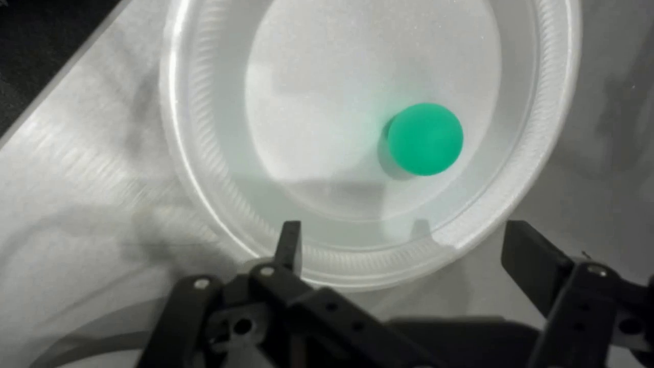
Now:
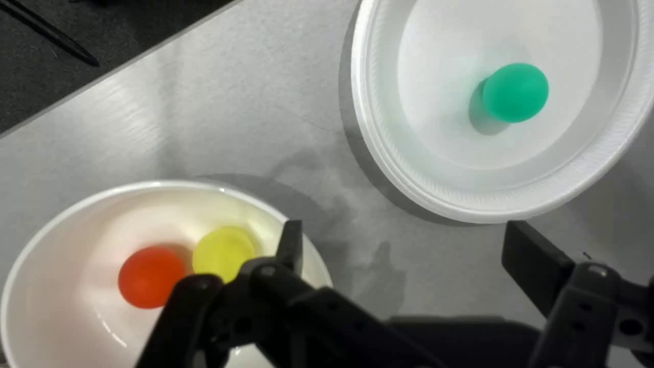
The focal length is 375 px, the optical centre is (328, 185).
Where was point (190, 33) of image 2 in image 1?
out of view
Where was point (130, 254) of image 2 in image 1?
out of view
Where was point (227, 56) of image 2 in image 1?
[20, 218]
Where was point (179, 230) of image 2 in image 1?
out of view
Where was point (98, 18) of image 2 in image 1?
out of view
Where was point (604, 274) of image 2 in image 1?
on the gripper
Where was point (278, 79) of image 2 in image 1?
[106, 218]
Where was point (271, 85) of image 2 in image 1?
[99, 227]
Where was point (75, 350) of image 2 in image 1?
out of view
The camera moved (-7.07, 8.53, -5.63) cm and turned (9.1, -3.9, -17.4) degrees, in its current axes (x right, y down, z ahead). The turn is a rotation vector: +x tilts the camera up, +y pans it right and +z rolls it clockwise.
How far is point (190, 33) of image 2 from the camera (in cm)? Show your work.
Match in image 1: out of view, so can't triangulate
Estimated depth ~ 23.6 cm
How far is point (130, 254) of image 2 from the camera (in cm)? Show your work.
Match in image 1: out of view, so can't triangulate
Estimated depth ~ 24.9 cm
